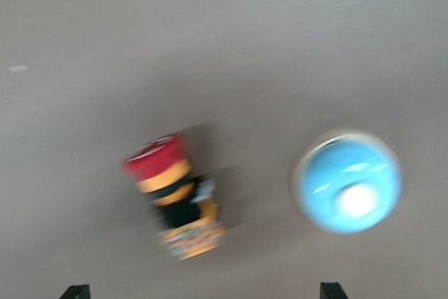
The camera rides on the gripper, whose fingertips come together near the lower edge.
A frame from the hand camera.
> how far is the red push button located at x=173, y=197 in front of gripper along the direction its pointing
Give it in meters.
0.090 meters
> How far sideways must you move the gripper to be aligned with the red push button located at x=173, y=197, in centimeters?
2.5 centimeters to the left
